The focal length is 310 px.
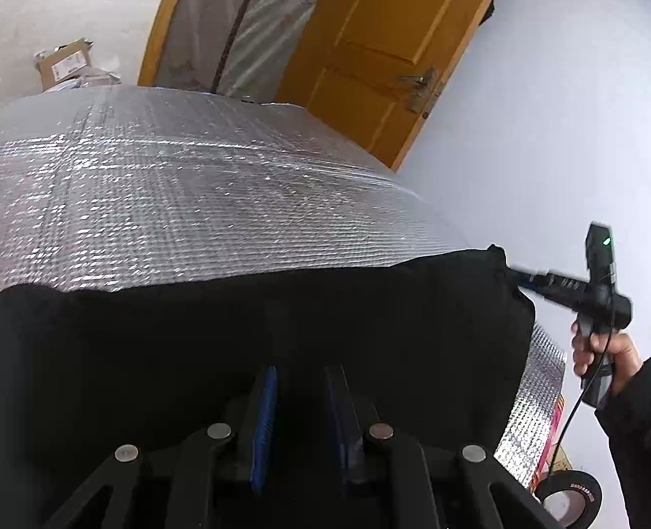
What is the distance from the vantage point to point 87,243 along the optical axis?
0.457 ft

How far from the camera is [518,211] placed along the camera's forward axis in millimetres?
889

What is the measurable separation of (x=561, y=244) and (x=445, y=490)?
40.69 inches

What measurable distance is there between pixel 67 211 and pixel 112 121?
0.203 meters

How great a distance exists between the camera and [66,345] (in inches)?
3.59

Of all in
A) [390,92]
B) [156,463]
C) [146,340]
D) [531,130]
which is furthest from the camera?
[390,92]

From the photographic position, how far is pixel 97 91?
0.348 m

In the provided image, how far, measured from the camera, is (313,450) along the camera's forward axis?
0.364 feet

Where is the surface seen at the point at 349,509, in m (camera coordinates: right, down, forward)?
(0.012, 0.099, 0.095)

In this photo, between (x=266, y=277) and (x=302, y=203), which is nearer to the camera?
(x=266, y=277)

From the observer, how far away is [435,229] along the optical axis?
1.282 ft

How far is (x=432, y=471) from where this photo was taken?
62mm

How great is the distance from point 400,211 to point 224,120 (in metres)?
0.275

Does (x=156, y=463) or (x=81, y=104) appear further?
(x=81, y=104)

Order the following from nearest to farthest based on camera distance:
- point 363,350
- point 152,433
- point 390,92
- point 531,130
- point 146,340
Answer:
1. point 152,433
2. point 146,340
3. point 363,350
4. point 531,130
5. point 390,92

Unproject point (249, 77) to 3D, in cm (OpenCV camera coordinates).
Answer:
(-40.5, -108.3, 147.6)

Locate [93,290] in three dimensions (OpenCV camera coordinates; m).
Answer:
(-0.113, 0.011, 0.118)

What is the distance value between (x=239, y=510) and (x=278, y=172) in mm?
296

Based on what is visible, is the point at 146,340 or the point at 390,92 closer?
the point at 146,340

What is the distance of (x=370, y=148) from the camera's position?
111.5cm

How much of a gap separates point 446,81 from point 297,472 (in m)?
1.109

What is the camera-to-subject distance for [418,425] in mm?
143

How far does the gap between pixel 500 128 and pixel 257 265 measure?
1088 millimetres
